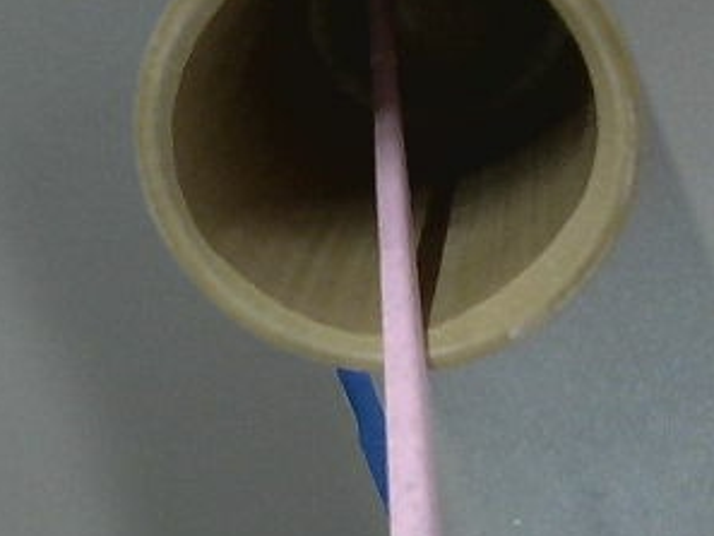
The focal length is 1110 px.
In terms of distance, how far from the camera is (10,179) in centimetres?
33.0

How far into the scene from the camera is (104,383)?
339 millimetres

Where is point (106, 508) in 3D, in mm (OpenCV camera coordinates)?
(-78, 75, 348)

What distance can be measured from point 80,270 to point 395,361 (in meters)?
0.182

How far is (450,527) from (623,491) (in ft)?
0.167

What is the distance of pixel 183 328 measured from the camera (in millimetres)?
331

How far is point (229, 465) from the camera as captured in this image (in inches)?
13.30

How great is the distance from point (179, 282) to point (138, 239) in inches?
0.69

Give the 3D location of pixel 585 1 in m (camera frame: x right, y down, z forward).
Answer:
(0.034, -0.039, 0.163)

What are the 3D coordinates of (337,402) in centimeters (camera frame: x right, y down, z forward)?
(-0.6, 3.9, 32.7)

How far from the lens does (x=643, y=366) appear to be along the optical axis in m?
0.309

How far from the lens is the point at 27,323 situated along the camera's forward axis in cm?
33.9

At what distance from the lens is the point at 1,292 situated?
0.339 metres

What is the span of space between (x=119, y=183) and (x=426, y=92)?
0.100m

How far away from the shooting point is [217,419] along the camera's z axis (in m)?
0.335

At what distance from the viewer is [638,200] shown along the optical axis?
300 mm

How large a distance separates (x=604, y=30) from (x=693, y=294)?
6.11 inches
